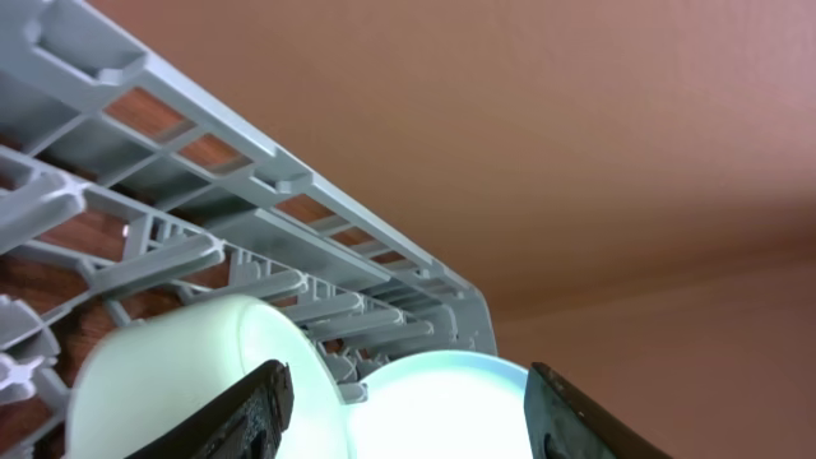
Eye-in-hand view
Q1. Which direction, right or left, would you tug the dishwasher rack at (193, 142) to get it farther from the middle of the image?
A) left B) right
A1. A

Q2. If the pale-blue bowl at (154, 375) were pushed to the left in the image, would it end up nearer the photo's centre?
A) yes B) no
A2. B

